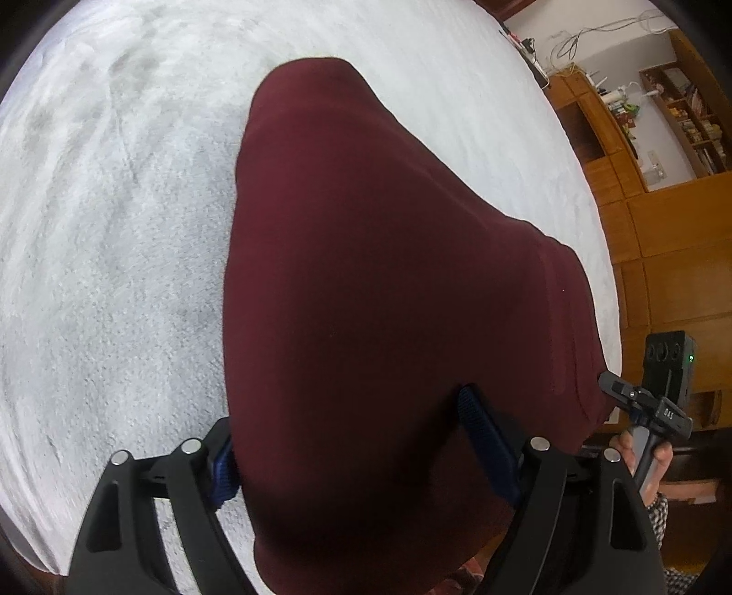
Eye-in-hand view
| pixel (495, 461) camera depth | 7.6 centimeters |
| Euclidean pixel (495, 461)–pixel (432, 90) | 29.7 centimeters |
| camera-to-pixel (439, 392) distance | 11.3 centimeters |
